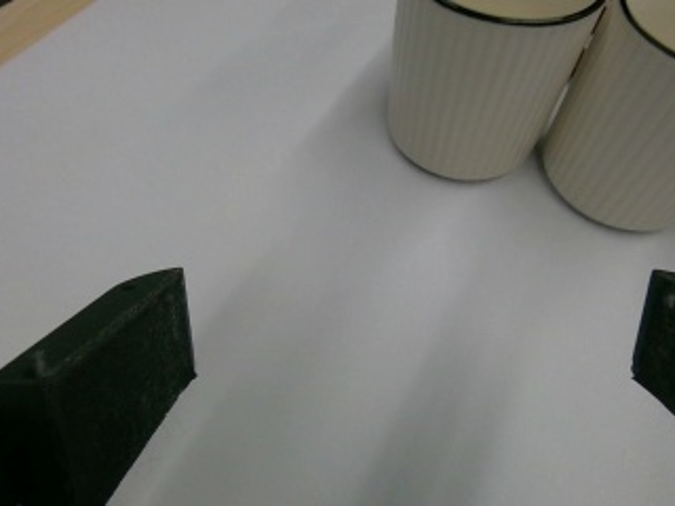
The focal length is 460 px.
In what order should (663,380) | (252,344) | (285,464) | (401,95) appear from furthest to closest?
(401,95)
(252,344)
(285,464)
(663,380)

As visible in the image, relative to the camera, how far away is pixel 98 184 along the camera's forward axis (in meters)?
0.253

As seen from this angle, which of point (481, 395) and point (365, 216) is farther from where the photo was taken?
point (365, 216)

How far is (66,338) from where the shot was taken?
64 mm

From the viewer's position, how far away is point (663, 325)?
7.8 cm

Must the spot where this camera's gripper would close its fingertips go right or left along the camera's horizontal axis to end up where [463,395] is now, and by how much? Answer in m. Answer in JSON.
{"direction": "right", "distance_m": 0.035}

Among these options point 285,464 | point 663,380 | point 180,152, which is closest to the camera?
point 663,380

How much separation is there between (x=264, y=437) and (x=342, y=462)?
0.033 metres

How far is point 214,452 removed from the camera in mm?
182

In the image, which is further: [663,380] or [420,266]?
[420,266]

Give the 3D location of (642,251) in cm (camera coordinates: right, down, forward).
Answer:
(15.6, -0.1, 22.3)

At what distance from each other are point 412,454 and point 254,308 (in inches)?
3.66

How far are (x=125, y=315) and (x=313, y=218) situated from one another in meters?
0.171

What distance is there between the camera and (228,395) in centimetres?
19.3

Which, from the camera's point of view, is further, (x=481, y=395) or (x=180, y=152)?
(x=180, y=152)

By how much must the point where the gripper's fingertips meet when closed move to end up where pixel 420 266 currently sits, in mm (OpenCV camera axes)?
(23, -1, 109)

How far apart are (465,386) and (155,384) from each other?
148 millimetres

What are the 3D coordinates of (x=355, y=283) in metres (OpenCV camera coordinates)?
(0.009, 0.015, 0.218)

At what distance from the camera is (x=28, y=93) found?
0.290 metres

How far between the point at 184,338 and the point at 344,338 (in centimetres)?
12.7

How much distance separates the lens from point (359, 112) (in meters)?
0.277

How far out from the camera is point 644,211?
8.30 inches

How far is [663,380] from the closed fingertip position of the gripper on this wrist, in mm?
56

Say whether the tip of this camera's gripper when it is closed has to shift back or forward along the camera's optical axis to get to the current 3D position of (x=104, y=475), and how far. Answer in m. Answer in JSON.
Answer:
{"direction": "back", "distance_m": 0.049}

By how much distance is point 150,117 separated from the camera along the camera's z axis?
27.8 centimetres

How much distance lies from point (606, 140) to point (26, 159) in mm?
298

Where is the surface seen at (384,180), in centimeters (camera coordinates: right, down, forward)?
(2.6, -4.0, 25.0)
